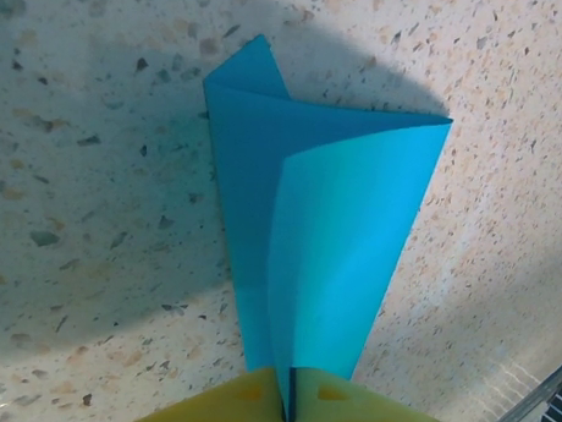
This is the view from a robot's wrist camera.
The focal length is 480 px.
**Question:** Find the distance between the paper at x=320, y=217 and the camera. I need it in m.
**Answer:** 0.109

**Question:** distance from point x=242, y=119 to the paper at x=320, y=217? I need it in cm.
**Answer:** 3.7

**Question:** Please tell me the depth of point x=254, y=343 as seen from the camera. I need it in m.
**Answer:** 0.120

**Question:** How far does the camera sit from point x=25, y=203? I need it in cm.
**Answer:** 7.2

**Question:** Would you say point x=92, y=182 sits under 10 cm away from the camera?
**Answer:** Yes

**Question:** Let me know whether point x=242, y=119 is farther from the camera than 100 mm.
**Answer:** No

